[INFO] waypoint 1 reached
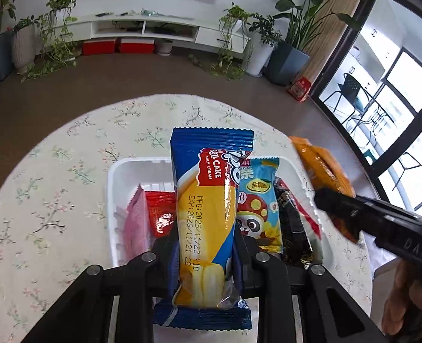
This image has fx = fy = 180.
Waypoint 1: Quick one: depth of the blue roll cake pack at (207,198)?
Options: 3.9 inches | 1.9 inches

3.9 inches

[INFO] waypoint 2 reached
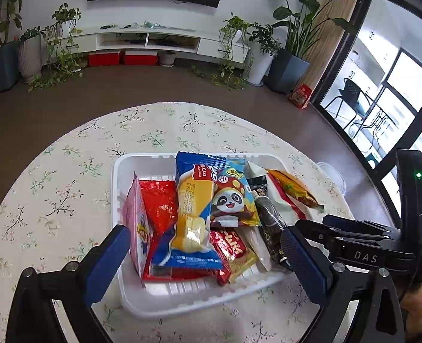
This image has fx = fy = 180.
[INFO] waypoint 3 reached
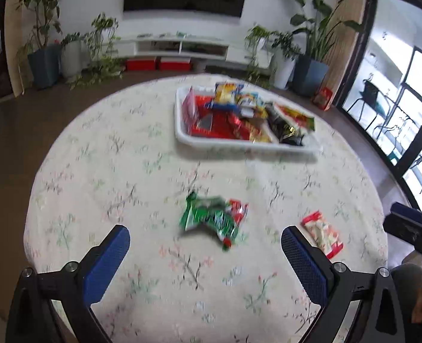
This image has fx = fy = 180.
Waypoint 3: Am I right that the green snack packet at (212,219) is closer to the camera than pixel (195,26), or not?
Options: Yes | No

Yes

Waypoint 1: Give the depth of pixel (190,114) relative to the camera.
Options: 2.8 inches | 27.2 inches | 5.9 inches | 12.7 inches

12.7 inches

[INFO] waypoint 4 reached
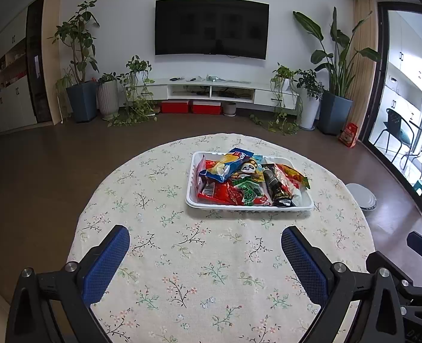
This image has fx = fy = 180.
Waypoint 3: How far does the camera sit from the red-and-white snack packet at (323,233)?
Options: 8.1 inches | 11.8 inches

8.1 inches

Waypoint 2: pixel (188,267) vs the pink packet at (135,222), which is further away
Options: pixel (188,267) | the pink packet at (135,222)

the pink packet at (135,222)

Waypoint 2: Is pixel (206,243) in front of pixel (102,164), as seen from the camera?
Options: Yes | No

Yes

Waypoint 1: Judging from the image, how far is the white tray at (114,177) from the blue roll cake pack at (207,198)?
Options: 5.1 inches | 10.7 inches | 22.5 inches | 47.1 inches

5.1 inches

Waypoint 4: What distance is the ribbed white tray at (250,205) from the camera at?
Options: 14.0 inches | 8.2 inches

14.0 inches

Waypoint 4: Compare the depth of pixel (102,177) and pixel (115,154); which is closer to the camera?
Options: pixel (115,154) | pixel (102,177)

pixel (102,177)

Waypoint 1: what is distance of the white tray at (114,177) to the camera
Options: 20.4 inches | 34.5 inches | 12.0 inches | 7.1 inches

7.1 inches

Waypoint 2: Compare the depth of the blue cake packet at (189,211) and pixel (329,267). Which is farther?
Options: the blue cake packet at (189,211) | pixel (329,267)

the blue cake packet at (189,211)

